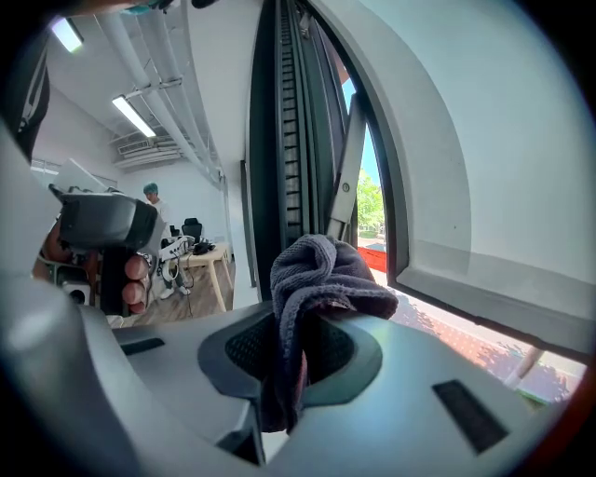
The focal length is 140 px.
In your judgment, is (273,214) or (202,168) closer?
(273,214)

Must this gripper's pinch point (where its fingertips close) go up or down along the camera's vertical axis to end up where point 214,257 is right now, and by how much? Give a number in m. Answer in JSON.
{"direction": "down", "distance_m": 0.156}

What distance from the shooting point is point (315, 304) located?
85 mm

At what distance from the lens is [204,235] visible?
3.180 meters

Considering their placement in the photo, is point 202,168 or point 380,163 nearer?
point 380,163

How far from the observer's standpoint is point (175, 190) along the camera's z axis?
2.815m

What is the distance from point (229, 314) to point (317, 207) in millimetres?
112

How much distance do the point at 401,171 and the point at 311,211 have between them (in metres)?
0.146

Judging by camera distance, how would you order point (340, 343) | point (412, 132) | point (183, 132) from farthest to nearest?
point (183, 132), point (412, 132), point (340, 343)

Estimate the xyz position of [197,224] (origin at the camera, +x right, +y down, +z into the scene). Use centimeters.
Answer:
(-234.2, -23.4, 296.6)

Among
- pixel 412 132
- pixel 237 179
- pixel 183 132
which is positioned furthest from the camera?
pixel 237 179

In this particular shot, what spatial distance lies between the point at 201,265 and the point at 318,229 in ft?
4.428

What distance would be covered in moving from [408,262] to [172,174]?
14.577 ft

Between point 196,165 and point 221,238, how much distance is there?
74.23 inches

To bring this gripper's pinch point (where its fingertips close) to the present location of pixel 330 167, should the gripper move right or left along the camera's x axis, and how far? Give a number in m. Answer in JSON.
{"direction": "right", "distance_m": 0.044}

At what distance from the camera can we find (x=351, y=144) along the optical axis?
148mm

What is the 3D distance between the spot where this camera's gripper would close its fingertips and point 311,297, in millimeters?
32

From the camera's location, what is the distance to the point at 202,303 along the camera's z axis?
1.600 m

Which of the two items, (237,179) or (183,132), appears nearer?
(183,132)

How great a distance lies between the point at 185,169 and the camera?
2786 mm

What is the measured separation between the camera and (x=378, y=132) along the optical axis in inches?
5.61

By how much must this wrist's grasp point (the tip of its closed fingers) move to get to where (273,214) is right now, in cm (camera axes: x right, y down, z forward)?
(-1.8, -7.5, 4.4)

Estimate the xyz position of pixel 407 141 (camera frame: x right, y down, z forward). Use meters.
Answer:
(0.153, -0.129, 0.142)

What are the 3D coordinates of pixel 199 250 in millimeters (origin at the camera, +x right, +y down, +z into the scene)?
(-929, 149, 1203)

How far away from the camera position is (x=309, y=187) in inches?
5.02

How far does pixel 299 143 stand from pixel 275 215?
7.6cm

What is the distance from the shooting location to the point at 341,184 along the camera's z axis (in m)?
0.149
